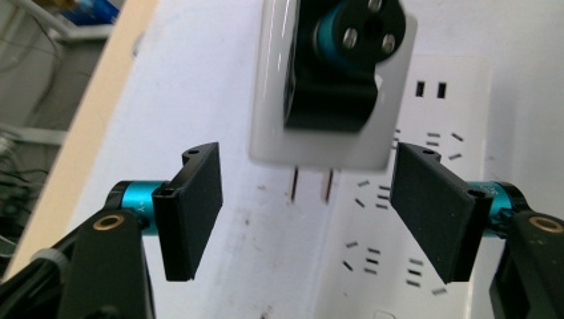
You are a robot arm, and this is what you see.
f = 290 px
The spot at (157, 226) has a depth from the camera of 8 cm.
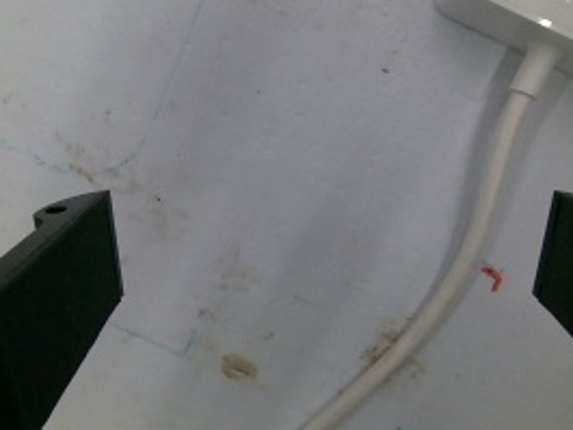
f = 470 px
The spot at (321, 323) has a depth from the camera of 20 cm.
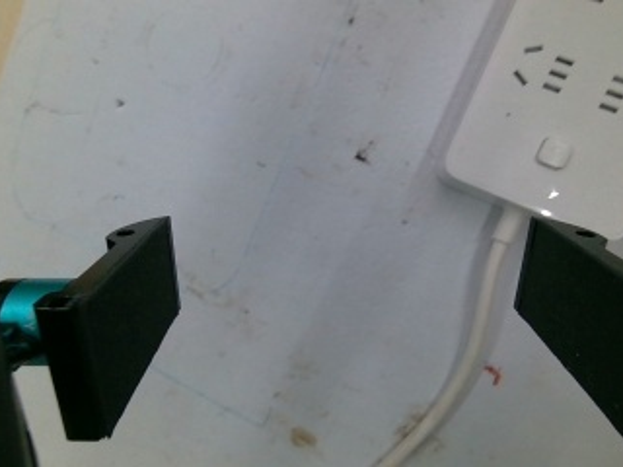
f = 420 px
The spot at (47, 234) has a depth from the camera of 27 cm.
